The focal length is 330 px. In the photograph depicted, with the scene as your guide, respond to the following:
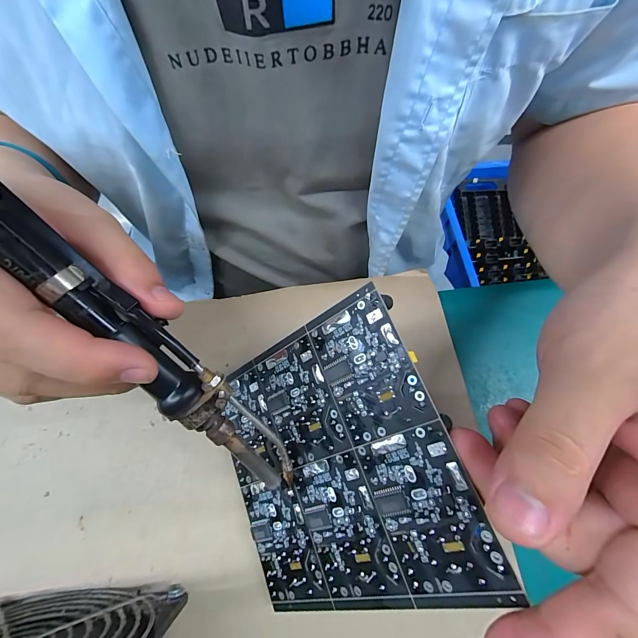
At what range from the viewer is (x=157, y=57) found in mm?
170

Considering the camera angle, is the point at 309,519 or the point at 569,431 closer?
the point at 569,431

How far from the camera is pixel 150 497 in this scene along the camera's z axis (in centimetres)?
21.5

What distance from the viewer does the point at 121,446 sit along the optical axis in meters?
0.23

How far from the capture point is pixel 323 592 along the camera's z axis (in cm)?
16.8

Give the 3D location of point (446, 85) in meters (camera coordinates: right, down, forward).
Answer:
(0.067, -0.122, 0.171)

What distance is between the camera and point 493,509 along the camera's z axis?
0.10m

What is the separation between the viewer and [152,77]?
17.7 cm

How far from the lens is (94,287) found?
0.438 feet

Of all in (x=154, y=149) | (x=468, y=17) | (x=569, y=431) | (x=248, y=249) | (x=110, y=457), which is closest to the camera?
(x=569, y=431)

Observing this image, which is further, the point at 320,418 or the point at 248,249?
the point at 248,249

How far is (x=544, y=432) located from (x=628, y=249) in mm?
90

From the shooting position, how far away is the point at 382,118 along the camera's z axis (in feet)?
0.61

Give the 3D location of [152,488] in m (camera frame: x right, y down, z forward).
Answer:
(-0.111, 0.113, 0.218)

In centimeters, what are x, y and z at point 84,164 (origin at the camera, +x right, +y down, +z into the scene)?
(-16.2, -10.7, 22.5)

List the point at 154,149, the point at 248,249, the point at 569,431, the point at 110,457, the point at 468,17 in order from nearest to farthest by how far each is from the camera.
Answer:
the point at 569,431, the point at 468,17, the point at 154,149, the point at 110,457, the point at 248,249

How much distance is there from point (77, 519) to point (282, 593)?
0.14 meters

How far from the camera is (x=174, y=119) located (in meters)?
0.20

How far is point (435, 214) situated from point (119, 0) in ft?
0.75

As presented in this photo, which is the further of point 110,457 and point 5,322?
point 110,457

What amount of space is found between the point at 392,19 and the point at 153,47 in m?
0.12

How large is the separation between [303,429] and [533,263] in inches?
30.99

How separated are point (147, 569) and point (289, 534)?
0.320ft
